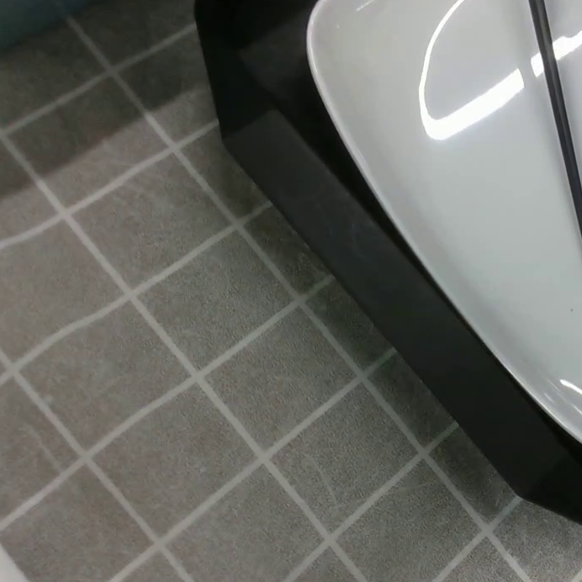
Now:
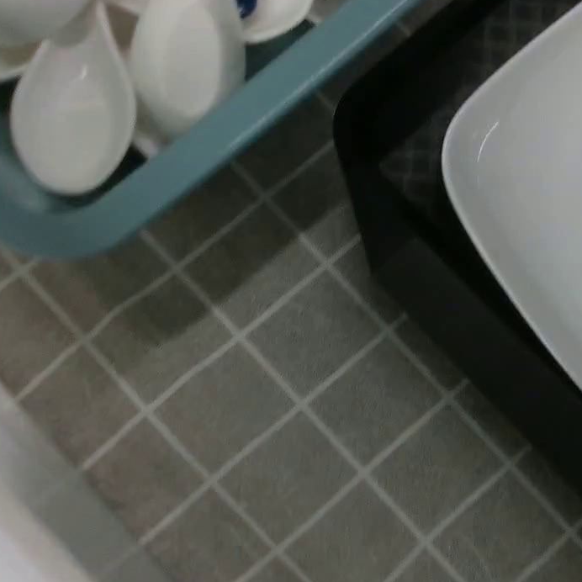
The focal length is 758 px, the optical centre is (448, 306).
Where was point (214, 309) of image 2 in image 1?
[38, 181]
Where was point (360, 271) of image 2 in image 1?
[211, 158]
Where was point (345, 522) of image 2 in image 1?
[170, 427]
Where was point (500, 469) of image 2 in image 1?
[352, 382]
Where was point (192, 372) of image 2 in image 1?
[2, 245]
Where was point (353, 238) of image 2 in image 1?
[208, 124]
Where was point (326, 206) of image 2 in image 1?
[180, 89]
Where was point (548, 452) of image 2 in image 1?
[404, 348]
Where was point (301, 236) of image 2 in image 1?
[148, 116]
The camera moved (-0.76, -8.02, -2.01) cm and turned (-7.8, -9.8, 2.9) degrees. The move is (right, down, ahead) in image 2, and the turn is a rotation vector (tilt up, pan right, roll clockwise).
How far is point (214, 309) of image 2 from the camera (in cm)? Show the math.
Same point in image 1: (38, 181)
Lens distortion: small
With the camera's turn undone = (38, 181) rotated by (7.8, 9.8, -2.9) degrees = (176, 102)
Disparity in y = 102 - 309 = -207 px
Pixels from centre = 102 - 306 = -204 px
Depth = (focal length * move down - pixels from centre * move ahead) / disparity = (758 * (-8.02) - (-204) * (-2.01)) / (-207) = (-6079.16 - 410.04) / (-207) = -6489.2 / (-207) = 31.3 cm
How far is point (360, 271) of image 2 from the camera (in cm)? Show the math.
Same point in image 1: (211, 158)
Lens distortion: small
With the camera's turn undone = (211, 158) rotated by (7.8, 9.8, -2.9) degrees = (332, 64)
Disparity in y = 64 - 271 = -207 px
Pixels from centre = 64 - 306 = -242 px
Depth = (focal length * move down - pixels from centre * move ahead) / disparity = (758 * (-8.02) - (-242) * (-2.01)) / (-207) = (-6079.16 - 486.42) / (-207) = -6565.58 / (-207) = 31.7 cm
